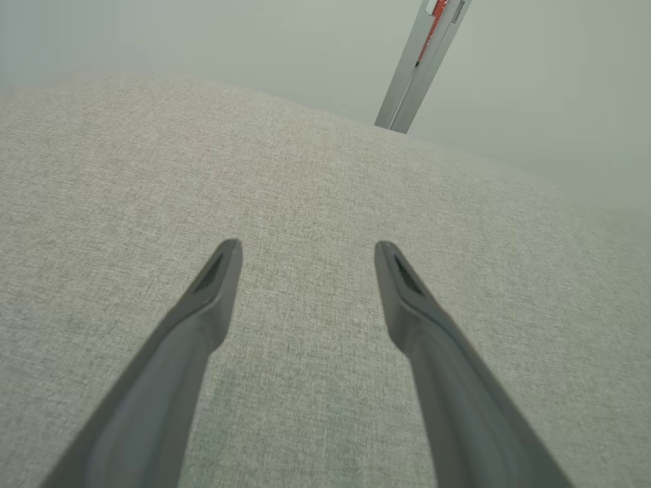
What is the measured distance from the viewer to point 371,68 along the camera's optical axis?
630mm

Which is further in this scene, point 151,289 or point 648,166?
point 648,166

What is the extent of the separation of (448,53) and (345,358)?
0.638m

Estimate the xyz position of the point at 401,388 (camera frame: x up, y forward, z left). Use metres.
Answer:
(-0.069, 0.164, -0.036)

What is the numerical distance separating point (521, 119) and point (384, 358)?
2.275 feet

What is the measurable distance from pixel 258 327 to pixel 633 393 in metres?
0.222

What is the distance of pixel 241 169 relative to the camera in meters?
0.244

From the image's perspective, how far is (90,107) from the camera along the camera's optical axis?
26.1cm

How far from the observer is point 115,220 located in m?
0.182

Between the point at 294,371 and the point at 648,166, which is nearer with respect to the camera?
the point at 294,371

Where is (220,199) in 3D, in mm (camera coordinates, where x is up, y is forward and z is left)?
(30, 216, 70)

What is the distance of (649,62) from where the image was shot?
0.588 m

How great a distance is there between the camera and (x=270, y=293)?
0.177 m

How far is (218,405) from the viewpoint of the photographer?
136mm

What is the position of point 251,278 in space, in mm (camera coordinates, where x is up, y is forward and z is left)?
(-19, 180, 41)

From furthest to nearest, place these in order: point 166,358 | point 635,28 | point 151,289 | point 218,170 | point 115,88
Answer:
point 635,28 > point 115,88 > point 218,170 > point 151,289 > point 166,358

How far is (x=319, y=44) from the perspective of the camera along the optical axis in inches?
23.85

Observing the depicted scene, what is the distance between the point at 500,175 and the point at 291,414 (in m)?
0.347

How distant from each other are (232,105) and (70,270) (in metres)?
0.231

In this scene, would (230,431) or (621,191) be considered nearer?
(230,431)

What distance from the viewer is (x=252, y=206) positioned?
8.63 inches

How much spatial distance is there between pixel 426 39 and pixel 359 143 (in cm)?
40.0

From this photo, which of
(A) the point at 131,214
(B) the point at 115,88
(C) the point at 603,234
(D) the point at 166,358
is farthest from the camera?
(C) the point at 603,234
